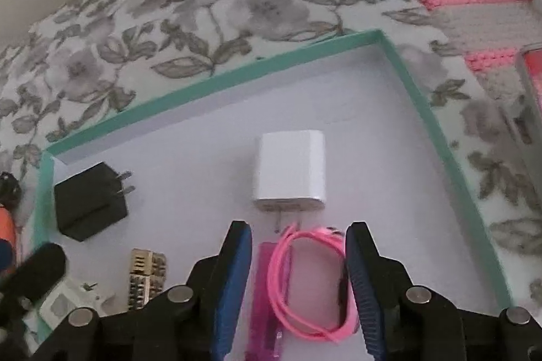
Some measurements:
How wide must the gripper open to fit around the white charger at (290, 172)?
3.9 cm
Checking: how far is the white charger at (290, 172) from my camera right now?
18.8 cm
